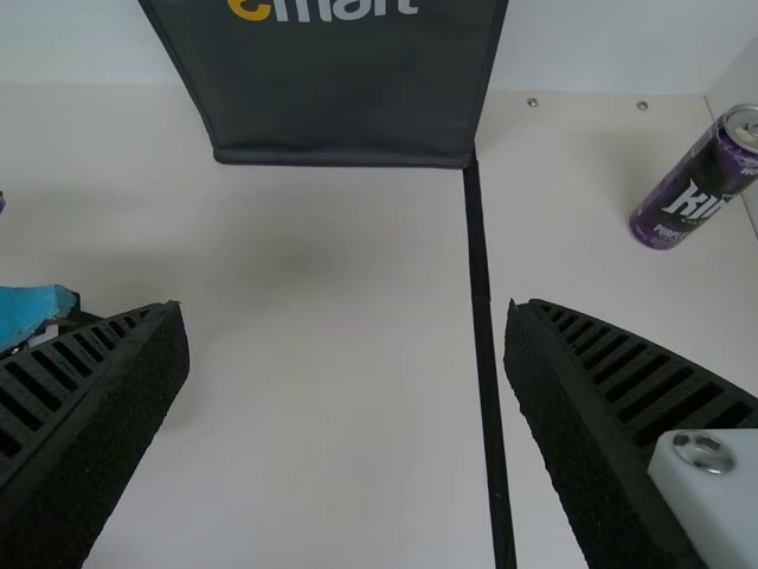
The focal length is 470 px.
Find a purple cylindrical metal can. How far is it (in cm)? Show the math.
Pixel: (699, 185)
Edge pixels: (682, 157), (727, 202)
Size in the image = √((727 - 682)² + (202 - 157)²) = 64 px
Real size ≈ 5.6 cm
Distance = focal length · real size / size in the image = 470 · 5.6 / 64 = 41.1 cm
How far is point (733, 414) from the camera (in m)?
0.072
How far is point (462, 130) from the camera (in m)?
0.497
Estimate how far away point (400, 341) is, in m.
0.451
